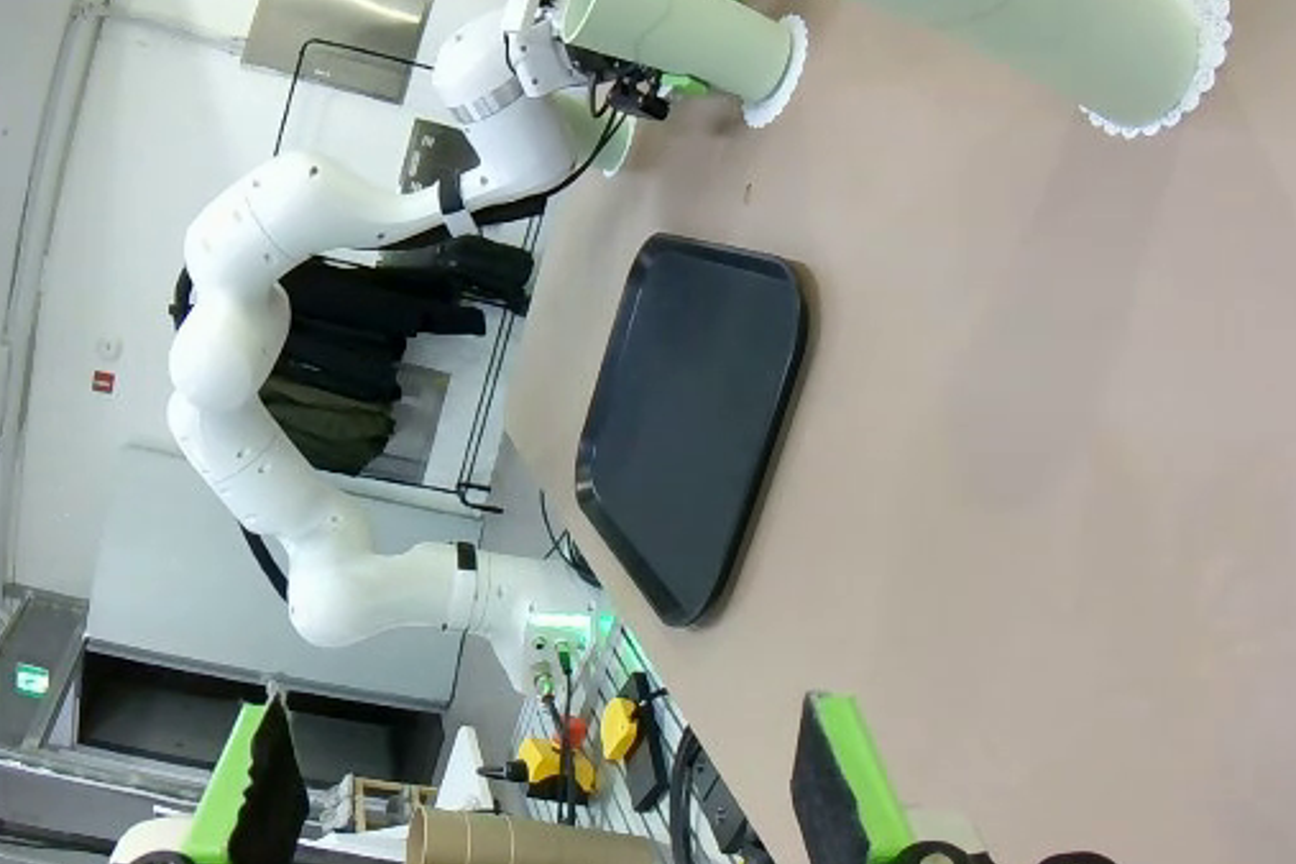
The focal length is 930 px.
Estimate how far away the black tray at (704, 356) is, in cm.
70.7
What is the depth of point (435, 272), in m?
4.249
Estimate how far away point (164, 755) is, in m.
4.215
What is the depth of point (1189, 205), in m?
0.286
